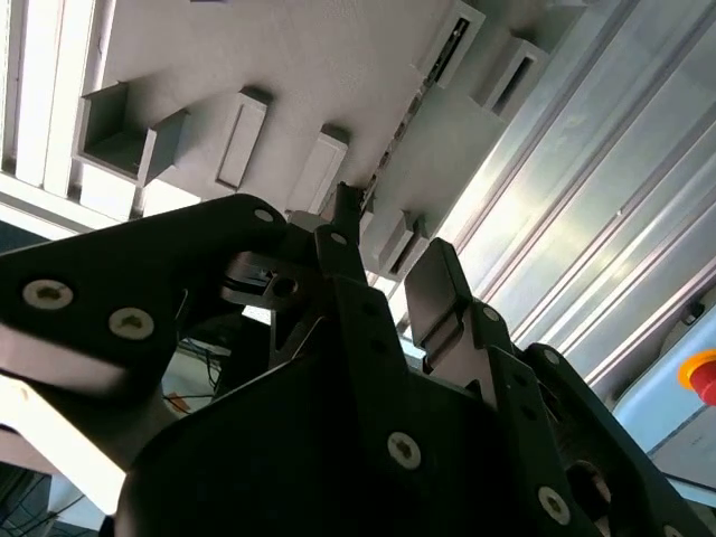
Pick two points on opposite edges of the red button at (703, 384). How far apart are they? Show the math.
Actual size ≈ 2.3 cm
Edges: (703, 365), (703, 401)
Apparent size = 401 − 365 = 36 px
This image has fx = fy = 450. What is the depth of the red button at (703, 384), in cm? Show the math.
Distance = focal length × actual size / apparent size = 450 × 2.3 / 36 = 28.8 cm
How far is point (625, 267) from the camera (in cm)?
29.5
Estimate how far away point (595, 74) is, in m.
0.233
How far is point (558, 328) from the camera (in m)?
0.324
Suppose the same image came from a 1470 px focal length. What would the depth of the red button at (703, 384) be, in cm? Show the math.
Distance = focal length × actual size / apparent size = 1470 × 2.3 / 36 = 93.9 cm
